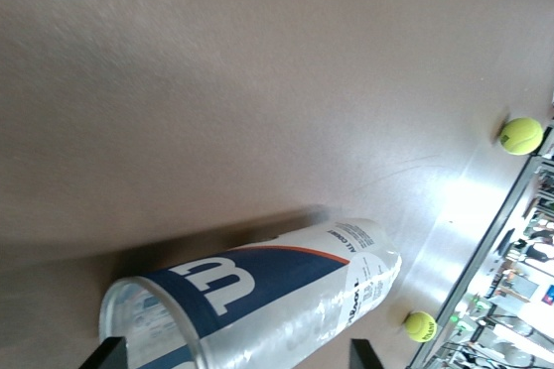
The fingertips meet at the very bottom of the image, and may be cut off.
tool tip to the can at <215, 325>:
22 mm
